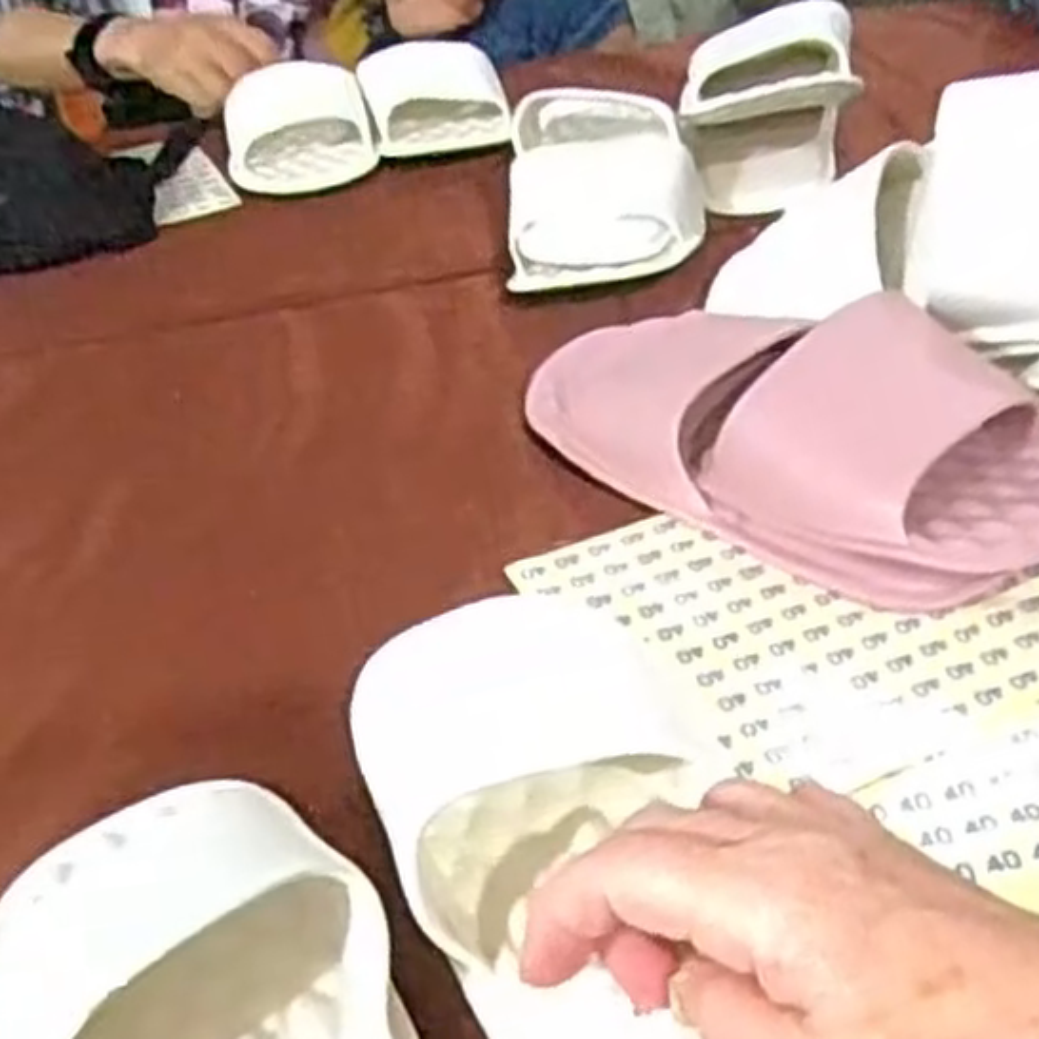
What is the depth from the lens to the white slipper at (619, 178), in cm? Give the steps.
Edge pixels: (600, 89), (600, 285)
Physical span across the view ~ 11.1 cm
Span in the image = 285 - 89 = 196 px
Focal length ~ 1330 px
Depth = focal length * physical span / span in the image = 1330 * 11.1 / 196 = 75.3 cm
